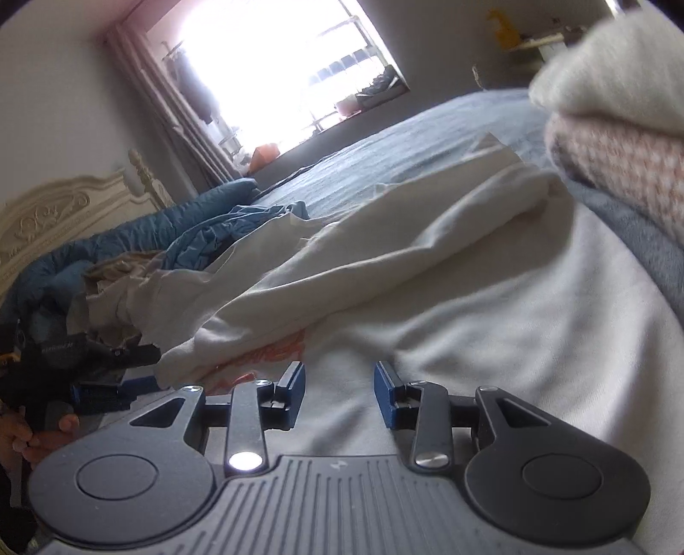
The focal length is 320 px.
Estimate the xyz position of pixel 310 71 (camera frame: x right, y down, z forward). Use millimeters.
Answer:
(-265, -1941, 2304)

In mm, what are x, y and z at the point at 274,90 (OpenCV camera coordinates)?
(-587, -1820, 2401)

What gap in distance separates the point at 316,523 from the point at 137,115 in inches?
109.49

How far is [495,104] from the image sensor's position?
0.657 meters

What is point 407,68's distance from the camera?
1654mm

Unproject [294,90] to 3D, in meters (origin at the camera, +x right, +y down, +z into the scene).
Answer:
(-0.408, -1.798, 2.403)

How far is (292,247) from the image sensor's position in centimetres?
46.9

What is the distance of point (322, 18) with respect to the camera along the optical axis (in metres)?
1.972

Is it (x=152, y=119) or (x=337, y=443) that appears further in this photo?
(x=152, y=119)

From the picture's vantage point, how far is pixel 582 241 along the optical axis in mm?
140

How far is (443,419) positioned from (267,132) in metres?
2.991

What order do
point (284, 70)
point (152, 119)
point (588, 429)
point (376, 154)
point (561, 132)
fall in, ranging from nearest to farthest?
1. point (588, 429)
2. point (561, 132)
3. point (376, 154)
4. point (152, 119)
5. point (284, 70)

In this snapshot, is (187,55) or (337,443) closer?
(337,443)

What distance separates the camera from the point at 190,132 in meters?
1.956

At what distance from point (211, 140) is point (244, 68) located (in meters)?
0.868

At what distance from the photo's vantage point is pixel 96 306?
0.566 m

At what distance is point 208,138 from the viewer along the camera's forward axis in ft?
6.677

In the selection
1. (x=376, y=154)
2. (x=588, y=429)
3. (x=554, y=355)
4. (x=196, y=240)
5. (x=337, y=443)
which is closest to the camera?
(x=588, y=429)

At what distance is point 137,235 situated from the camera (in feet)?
3.539

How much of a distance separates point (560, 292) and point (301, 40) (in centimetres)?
297.3

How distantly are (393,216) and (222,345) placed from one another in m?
0.175

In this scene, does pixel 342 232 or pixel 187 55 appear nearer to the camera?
pixel 342 232

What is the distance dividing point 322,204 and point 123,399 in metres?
0.494
